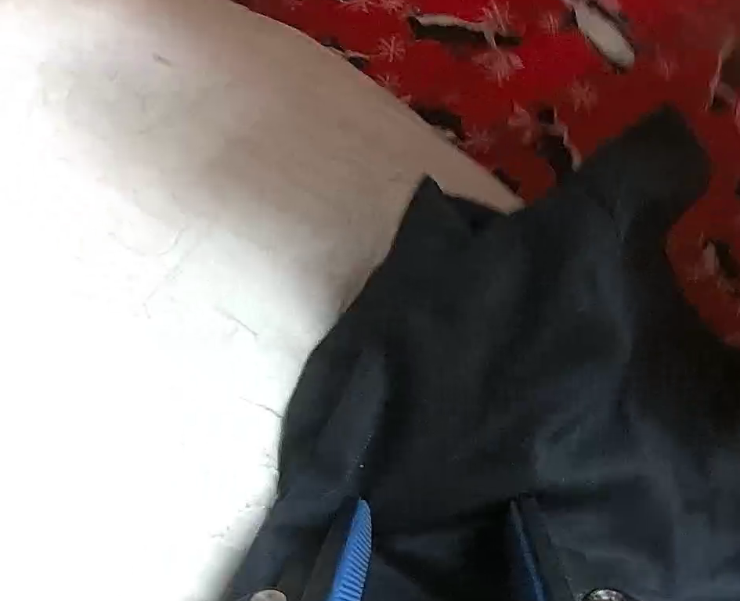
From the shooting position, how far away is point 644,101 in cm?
18.9

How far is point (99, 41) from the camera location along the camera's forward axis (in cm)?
19.4

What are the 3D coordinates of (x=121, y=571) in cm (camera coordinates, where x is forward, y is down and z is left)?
(10.8, 7.1, 7.4)

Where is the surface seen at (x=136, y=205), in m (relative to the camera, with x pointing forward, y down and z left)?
(0.163, -0.038, 0.087)

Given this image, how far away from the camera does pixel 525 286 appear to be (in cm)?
14.6

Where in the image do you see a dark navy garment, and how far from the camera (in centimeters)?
(538,344), 13.6 centimeters

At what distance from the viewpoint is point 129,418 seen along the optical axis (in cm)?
13.0

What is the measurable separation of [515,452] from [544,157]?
0.561 ft

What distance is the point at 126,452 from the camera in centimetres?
12.5

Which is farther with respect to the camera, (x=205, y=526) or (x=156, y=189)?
(x=156, y=189)

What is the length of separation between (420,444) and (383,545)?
1.23 inches

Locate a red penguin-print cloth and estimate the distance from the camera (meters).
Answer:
(694, 31), 0.152 meters

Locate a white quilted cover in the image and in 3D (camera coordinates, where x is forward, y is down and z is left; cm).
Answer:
(68, 266), at (14.3, -1.6, 10.4)

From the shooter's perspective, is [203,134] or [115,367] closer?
[115,367]

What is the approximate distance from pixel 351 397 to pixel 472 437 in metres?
0.037

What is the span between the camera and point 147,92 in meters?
0.189

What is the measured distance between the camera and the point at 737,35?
14.0 centimetres

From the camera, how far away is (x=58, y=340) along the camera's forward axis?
13.1 centimetres

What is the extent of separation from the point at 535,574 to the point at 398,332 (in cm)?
8.4

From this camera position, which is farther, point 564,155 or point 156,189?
point 564,155
